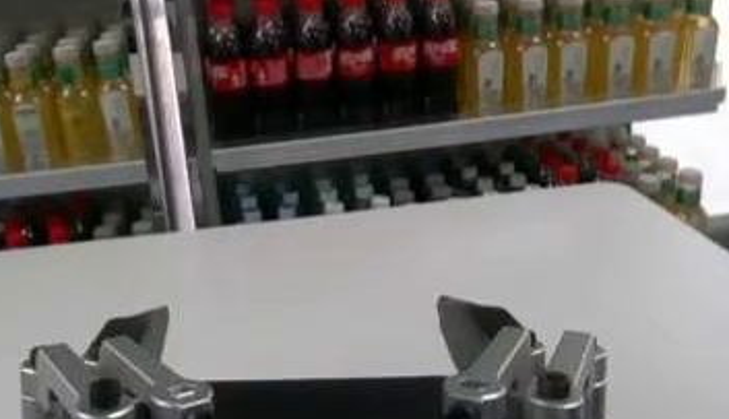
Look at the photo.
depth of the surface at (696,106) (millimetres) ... 1218
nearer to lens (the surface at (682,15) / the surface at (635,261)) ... surface at (635,261)
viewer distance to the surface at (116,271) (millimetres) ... 585
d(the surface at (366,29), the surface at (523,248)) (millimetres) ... 619
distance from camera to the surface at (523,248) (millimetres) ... 593
